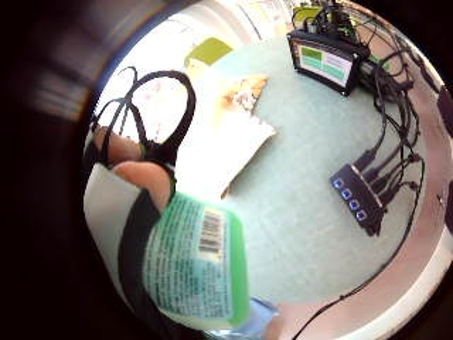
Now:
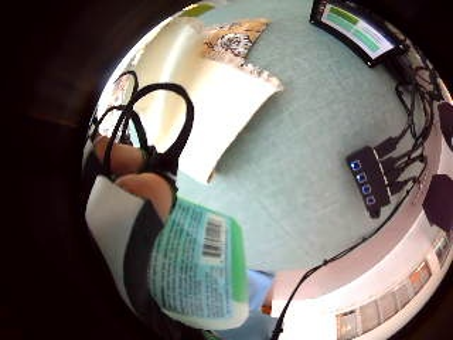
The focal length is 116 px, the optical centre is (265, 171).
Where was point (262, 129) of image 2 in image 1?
[262, 162]
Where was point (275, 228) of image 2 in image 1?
[273, 249]
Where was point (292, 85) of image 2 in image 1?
[282, 129]
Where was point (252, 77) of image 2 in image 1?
[255, 124]
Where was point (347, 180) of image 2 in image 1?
[337, 200]
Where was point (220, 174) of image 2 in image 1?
[231, 196]
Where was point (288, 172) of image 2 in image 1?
[282, 195]
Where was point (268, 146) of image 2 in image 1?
[266, 175]
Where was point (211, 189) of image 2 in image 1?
[223, 209]
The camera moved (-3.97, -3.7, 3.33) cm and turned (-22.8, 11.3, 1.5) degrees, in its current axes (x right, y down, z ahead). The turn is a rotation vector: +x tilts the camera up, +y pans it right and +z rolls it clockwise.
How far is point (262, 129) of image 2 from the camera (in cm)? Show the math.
Same point in image 1: (262, 162)
Lens distortion: small
With the camera's turn undone = (262, 162) rotated by (22.8, -11.3, -1.5) degrees = (236, 111)
Parallax in x = 236 - 262 = -26 px
Pixels from centre = 236 - 265 = -29 px
Depth = (focal length * move right - pixels from centre * move ahead) / parallax = (116 * (-3.97) - (-29) * 3.33) / (-26) = (-460.52 - (-96.57)) / (-26) = -363.95 / (-26) = 14.0 cm
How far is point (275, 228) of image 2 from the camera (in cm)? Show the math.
Same point in image 1: (273, 249)
Lens distortion: too large to triangulate
Estimated depth ≈ 18.2 cm
